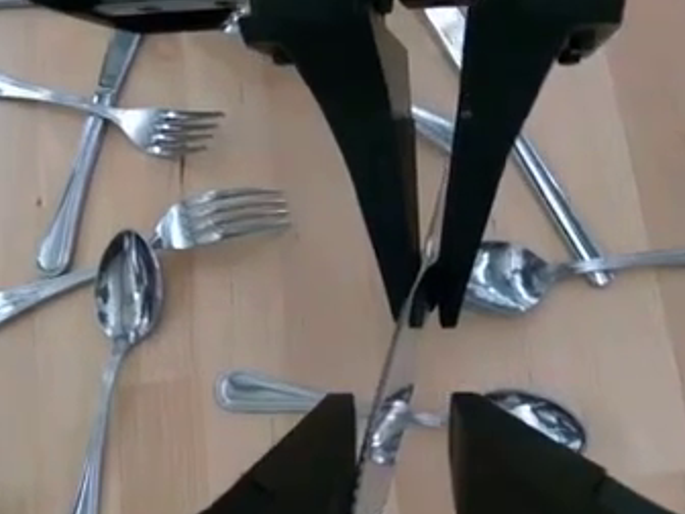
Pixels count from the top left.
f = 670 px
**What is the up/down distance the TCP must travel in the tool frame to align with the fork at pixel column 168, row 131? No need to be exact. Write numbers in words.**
up by one inch

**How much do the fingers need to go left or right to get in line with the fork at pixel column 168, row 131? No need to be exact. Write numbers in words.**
left by four inches

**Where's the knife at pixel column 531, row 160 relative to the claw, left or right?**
right

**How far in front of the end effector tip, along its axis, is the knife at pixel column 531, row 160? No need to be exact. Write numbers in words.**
ten inches

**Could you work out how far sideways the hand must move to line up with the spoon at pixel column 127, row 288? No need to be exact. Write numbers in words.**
left by five inches

